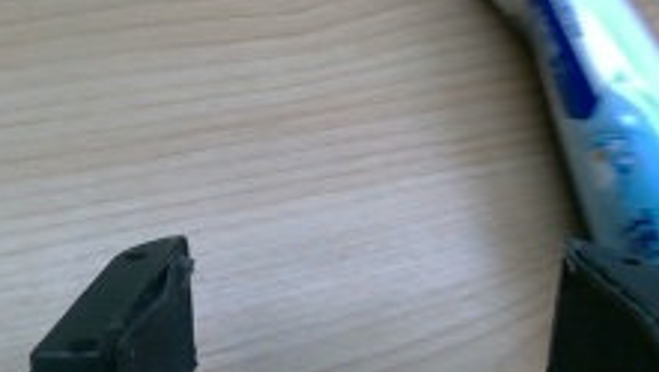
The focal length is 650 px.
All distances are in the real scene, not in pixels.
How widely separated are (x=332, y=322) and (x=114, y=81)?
0.088m

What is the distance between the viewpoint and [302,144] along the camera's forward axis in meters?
0.171

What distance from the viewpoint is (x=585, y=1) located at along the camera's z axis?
0.495 feet

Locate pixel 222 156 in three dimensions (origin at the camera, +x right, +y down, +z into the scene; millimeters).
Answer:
(-27, -7, 166)

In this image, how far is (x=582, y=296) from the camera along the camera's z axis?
3.60 inches

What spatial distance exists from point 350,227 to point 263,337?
0.116ft

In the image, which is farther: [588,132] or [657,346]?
[588,132]

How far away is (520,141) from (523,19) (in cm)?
3.7

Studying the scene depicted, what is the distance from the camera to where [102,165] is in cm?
16.0

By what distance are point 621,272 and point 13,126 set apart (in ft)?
0.471

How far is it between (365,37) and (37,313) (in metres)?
0.118

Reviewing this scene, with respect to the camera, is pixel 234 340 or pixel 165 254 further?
pixel 234 340

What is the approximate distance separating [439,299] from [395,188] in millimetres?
31

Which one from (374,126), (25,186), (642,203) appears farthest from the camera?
(374,126)

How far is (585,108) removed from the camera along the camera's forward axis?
144mm

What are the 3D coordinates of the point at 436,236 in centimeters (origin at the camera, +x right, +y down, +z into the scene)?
(2.6, 1.3, 16.0)

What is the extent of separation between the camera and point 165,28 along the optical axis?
0.187 metres

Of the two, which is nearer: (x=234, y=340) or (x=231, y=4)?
(x=234, y=340)

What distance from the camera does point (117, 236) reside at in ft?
0.491

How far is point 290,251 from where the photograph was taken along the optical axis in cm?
15.3

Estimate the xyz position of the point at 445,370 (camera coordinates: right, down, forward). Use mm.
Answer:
(26, 41, 141)

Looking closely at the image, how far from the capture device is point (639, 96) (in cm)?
13.9

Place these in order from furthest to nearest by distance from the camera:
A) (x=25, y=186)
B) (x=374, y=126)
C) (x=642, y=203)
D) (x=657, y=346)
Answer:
(x=374, y=126)
(x=25, y=186)
(x=642, y=203)
(x=657, y=346)
